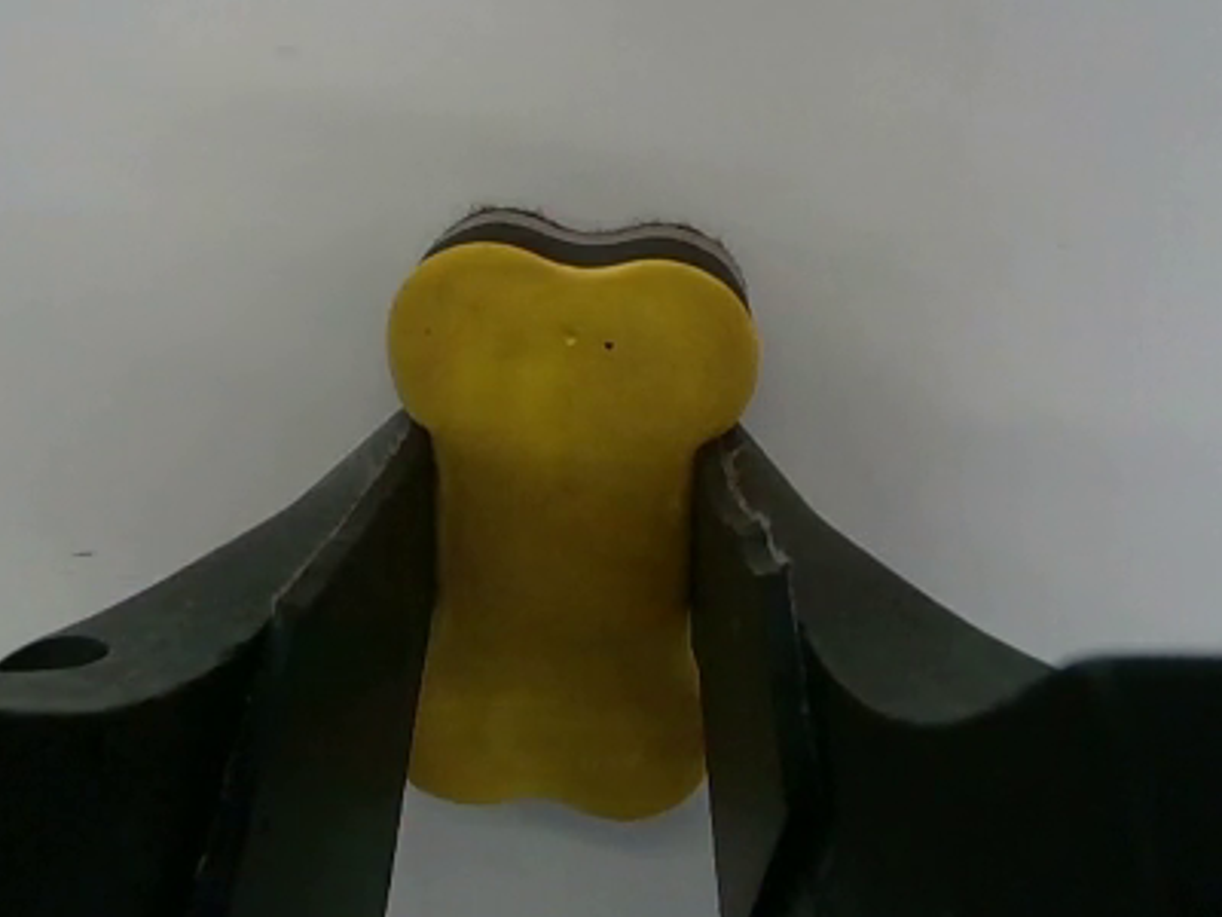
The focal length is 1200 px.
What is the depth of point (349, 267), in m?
0.16
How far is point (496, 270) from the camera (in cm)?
12.8
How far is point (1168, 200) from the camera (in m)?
0.16
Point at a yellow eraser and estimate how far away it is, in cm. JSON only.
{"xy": [569, 475], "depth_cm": 13.0}
